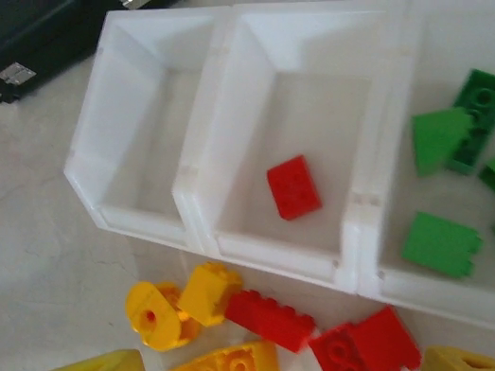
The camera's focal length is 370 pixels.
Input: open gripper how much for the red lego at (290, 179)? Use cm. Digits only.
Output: 3.2
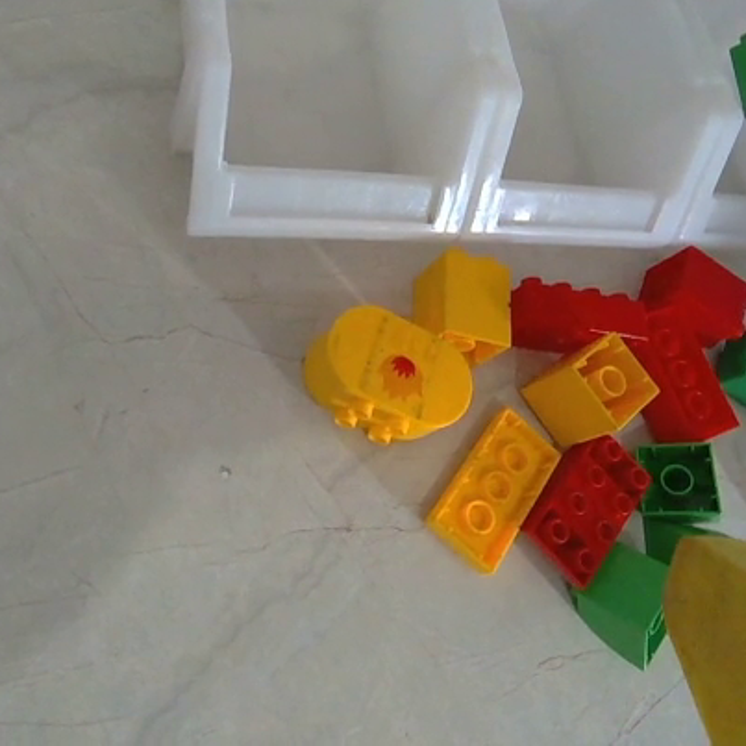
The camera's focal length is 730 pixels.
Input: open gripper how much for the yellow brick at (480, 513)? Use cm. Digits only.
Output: 3.4
